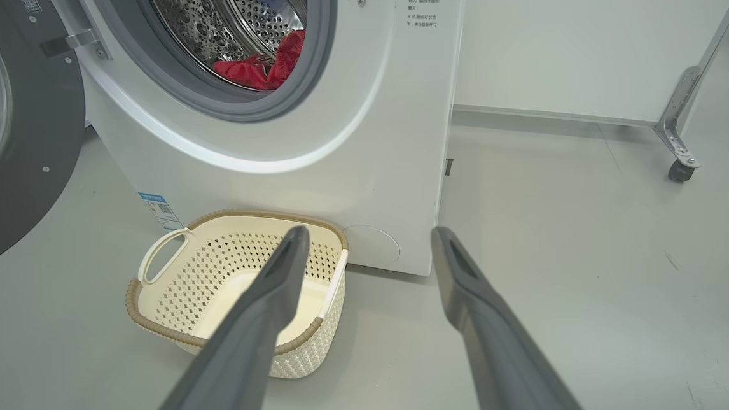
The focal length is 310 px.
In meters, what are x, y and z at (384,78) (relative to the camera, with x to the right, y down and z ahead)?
(0.022, -0.138, 0.351)

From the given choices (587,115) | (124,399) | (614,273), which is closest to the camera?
(124,399)

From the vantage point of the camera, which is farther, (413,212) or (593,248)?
(593,248)

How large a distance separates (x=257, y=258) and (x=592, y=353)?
0.58 metres

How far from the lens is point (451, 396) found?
41.1cm

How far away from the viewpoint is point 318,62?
14.66 inches

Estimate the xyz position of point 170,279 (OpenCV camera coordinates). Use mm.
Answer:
(-301, 115, 458)

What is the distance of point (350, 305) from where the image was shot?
53.8 centimetres

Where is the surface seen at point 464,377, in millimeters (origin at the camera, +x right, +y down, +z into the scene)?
(146, 250, 429)

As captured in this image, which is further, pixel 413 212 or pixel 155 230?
pixel 155 230

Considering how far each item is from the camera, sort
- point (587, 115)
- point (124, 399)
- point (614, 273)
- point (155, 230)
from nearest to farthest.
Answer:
point (124, 399) < point (614, 273) < point (155, 230) < point (587, 115)

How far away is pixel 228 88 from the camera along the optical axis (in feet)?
1.55

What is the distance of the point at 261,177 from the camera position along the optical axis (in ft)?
1.58

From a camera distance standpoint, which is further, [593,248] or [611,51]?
[611,51]

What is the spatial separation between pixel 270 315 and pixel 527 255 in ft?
2.09

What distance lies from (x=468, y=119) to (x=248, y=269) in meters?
0.88

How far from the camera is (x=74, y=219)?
76.8 cm

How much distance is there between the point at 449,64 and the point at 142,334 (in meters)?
0.62

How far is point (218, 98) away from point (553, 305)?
0.63 m

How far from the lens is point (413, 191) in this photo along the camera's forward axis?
0.44 meters

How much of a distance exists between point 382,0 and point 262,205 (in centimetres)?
34.6

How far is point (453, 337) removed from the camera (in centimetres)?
48.0

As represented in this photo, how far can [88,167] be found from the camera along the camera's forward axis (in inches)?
39.18
